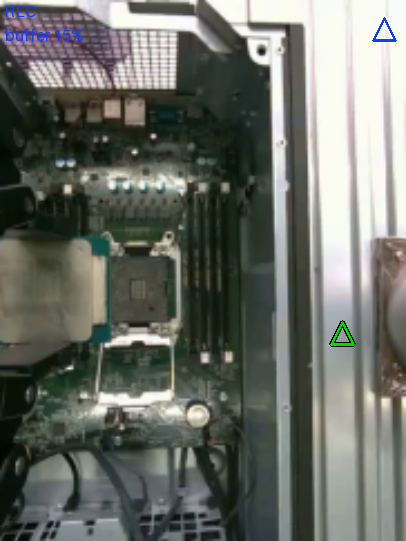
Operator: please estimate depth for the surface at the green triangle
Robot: about 37.3 centimeters
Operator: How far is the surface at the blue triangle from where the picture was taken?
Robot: about 37.6 centimeters
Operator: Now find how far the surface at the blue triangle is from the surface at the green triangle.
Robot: about 30.8 centimeters
